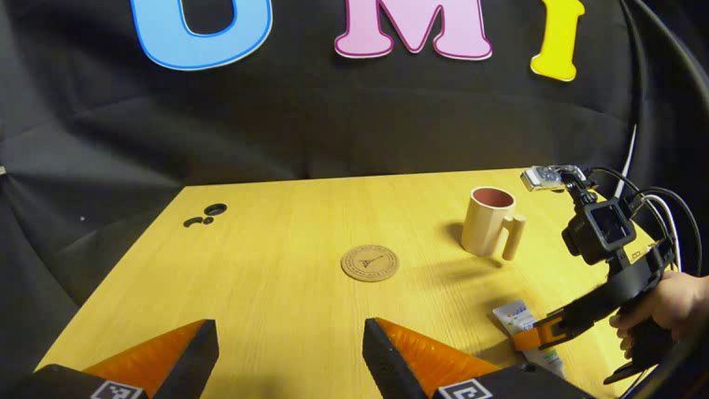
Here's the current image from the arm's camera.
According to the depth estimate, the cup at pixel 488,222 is 428 millimeters from the camera.
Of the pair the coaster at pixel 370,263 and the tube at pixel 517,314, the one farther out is the coaster.
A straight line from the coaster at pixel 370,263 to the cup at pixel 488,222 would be 194 millimeters long.
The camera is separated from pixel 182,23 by 412 millimeters.
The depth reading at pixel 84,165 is 509 millimeters.
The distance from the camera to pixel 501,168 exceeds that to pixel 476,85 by 153 millimeters.
